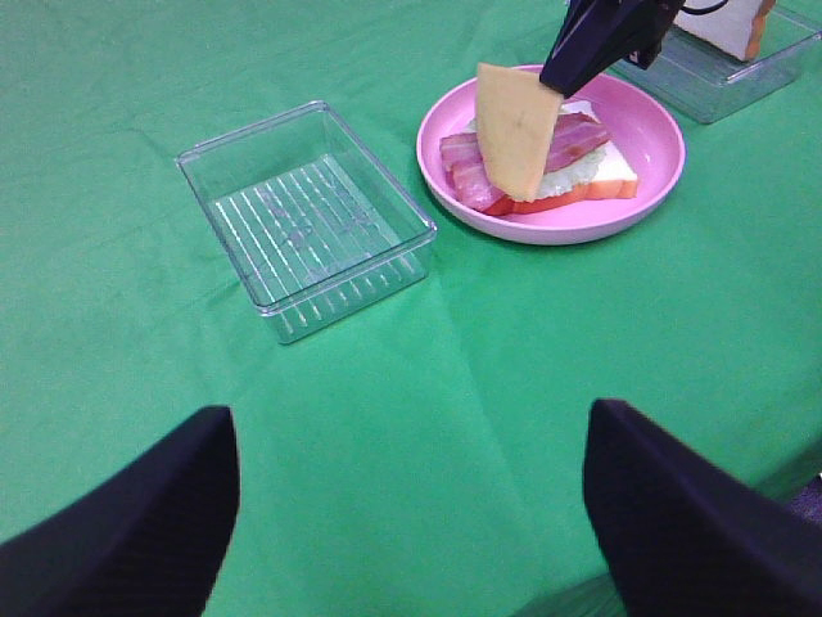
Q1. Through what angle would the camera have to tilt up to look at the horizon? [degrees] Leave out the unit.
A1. 52

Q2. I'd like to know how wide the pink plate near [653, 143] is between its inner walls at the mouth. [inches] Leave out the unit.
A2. 7.9

